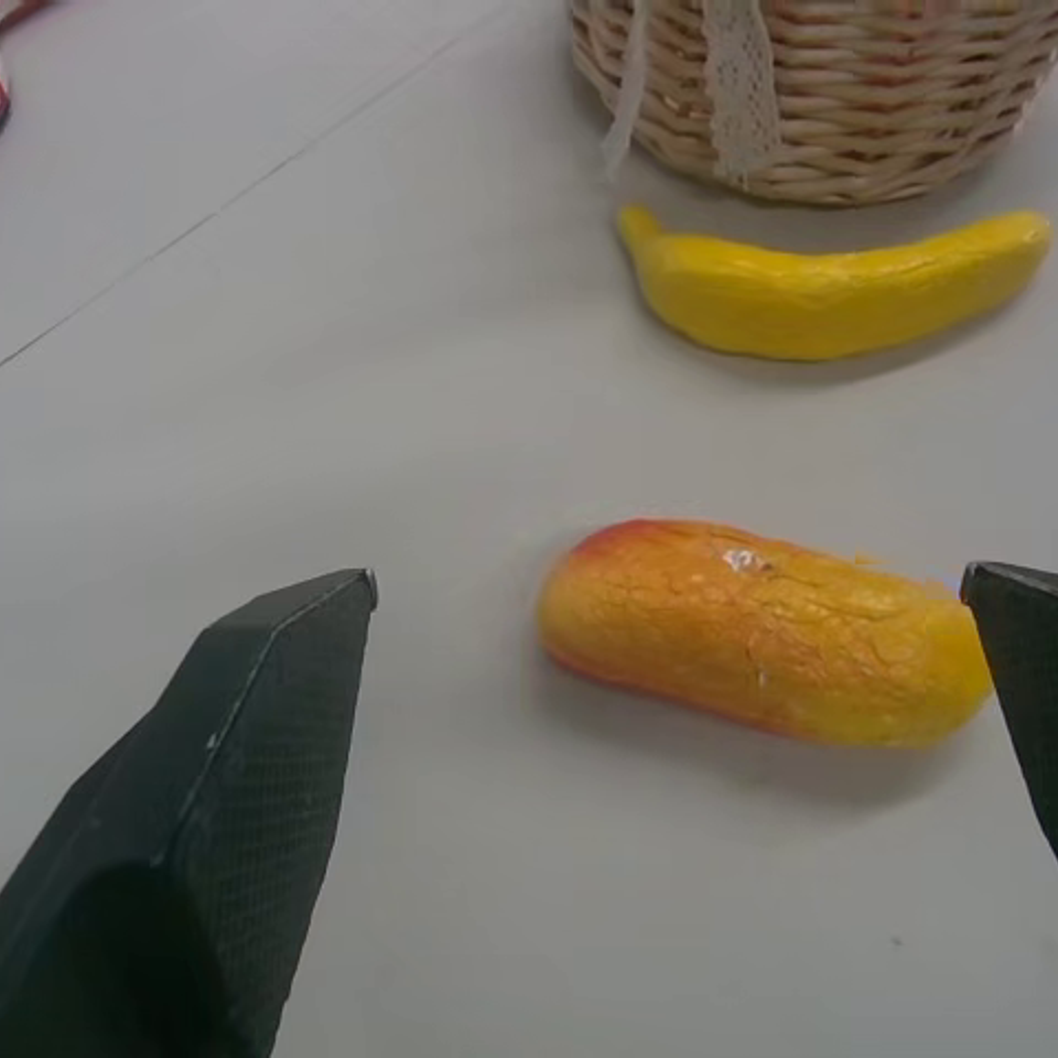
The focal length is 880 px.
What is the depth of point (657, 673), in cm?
20.2
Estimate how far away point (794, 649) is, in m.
0.191
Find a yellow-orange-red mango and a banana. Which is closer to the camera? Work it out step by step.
Yellow-orange-red mango: at (781, 638), depth ≈ 19.2 cm
Banana: at (741, 298), depth ≈ 26.4 cm
Comparison: 19.2 < 26.4
Closer: yellow-orange-red mango
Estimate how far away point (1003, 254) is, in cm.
26.4
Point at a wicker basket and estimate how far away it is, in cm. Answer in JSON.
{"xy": [898, 100], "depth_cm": 27.0}
